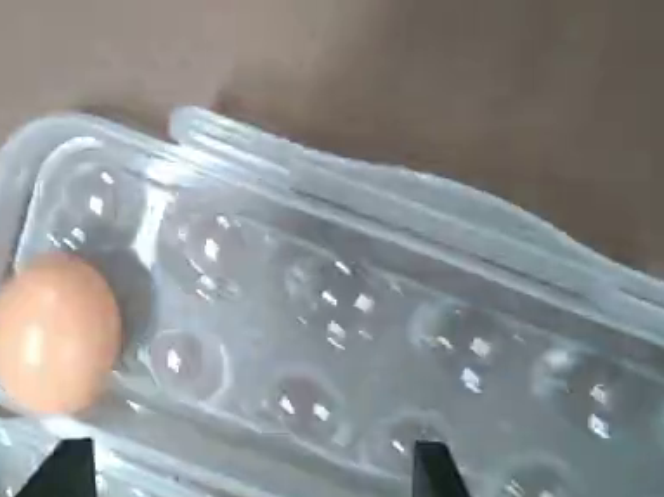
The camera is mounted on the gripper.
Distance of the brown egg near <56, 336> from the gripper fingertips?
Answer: About 9.2 centimetres from the brown egg near <56, 336>.
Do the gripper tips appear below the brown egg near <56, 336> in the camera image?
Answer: Yes.
